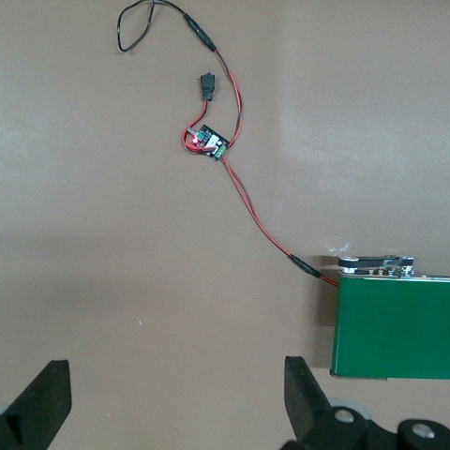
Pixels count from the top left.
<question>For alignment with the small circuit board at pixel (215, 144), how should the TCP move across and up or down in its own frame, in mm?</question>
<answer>right: 28, up: 155</answer>
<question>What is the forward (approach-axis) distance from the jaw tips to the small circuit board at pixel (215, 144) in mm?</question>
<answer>402</answer>
